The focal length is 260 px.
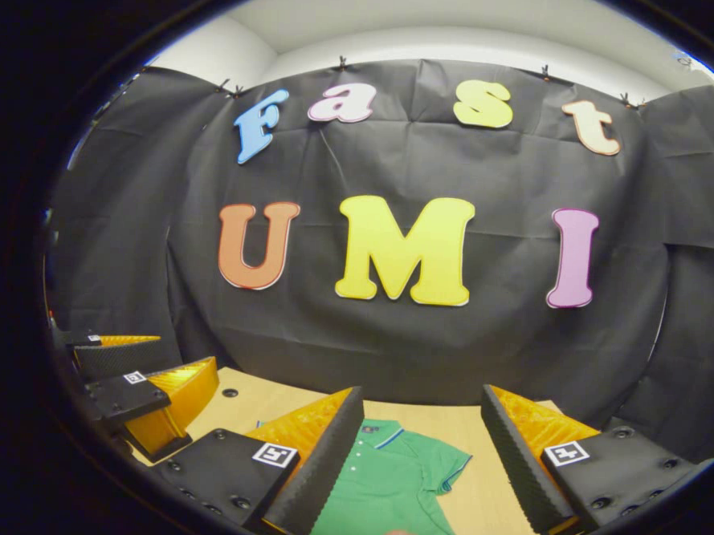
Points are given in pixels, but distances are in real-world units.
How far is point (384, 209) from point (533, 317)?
0.520 m

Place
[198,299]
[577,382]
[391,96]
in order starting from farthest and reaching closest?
1. [198,299]
2. [391,96]
3. [577,382]

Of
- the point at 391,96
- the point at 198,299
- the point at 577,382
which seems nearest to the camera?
the point at 577,382

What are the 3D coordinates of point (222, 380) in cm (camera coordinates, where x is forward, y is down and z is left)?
(68.7, 39.2, 46.4)

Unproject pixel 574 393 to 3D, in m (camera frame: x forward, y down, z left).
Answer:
(0.507, 0.461, -0.659)

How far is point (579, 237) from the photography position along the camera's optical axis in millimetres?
511

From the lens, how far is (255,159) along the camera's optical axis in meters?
0.776

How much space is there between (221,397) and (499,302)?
840mm

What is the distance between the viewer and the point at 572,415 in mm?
501

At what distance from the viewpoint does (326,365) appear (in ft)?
2.316

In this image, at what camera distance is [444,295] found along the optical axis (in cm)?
62.0

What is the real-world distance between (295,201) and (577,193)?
83.4 cm

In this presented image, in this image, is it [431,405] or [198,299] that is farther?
[198,299]

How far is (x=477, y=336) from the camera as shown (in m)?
0.593

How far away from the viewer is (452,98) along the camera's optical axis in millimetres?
641

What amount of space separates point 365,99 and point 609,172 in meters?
0.867

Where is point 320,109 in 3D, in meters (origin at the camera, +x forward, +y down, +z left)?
(0.769, -0.639, 0.175)

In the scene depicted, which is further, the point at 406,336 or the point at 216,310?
the point at 216,310

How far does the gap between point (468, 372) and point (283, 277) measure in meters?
0.602

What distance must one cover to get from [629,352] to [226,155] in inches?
64.39

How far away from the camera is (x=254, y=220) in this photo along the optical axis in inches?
29.76

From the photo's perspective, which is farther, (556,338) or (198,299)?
(198,299)

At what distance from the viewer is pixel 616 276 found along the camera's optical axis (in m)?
0.470
